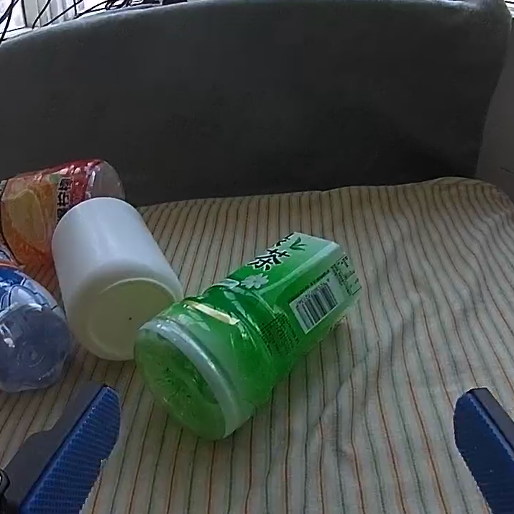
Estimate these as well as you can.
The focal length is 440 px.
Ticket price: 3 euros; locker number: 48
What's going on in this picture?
Several plastic bottles and a white container lie on a striped cloth in front of a dark backrest, with two blue gripper fingers reaching in from the bottom.

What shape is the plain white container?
Roughly cylindrical

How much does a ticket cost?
3 euros

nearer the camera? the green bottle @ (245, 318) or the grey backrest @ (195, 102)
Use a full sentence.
For the green bottle @ (245, 318) versus the grey backrest @ (195, 102), closer to the camera is the green bottle.

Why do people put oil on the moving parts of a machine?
Oil reduces friction, so the parts move smoothly and wear out more slowly.

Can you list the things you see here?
Bottles, a white container, striped fabric, a dark backrest, gripper fingers, cables

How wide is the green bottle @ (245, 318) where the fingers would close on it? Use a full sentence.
To grasp the green bottle @ (245, 318), the gripper must open about 2.2 inches.

